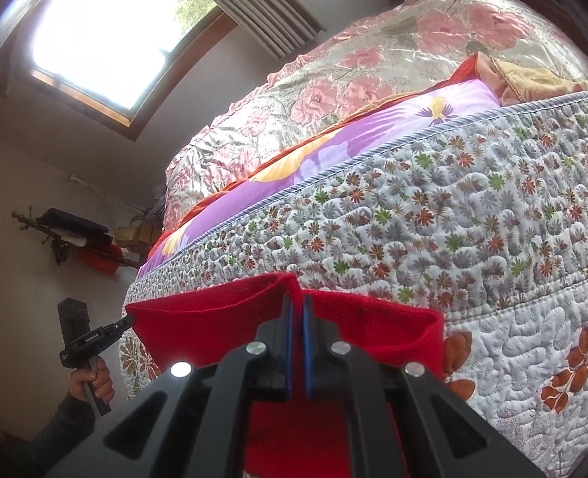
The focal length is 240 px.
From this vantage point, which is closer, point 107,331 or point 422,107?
point 422,107

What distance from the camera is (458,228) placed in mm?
150

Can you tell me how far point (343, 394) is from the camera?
62 mm

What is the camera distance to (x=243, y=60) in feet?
4.051

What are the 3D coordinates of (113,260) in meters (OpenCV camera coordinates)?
(-1.774, 0.206, 1.826)

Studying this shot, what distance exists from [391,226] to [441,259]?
0.162ft

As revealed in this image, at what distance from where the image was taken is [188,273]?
1.296ft

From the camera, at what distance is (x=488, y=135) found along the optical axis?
0.428 feet

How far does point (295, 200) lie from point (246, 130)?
84.0 centimetres

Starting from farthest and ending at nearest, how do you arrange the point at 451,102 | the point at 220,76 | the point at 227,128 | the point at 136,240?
the point at 136,240
the point at 220,76
the point at 227,128
the point at 451,102

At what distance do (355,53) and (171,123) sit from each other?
160.1cm

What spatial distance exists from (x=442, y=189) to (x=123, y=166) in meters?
2.660

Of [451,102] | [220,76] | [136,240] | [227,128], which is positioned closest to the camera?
[451,102]

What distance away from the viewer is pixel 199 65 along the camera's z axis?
1.210 meters

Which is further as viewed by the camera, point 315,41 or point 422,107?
point 315,41

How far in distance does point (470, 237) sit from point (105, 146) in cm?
261.4

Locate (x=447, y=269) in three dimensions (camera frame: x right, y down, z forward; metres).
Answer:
(0.120, 0.024, 0.157)

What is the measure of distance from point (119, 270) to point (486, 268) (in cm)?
281.3

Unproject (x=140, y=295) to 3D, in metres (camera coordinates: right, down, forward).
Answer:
(-0.479, 0.173, 0.615)

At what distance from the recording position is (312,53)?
2.635 feet

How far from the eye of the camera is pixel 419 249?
17.0 cm

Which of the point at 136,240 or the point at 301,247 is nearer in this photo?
the point at 301,247

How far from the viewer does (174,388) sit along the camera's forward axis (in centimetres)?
5.6
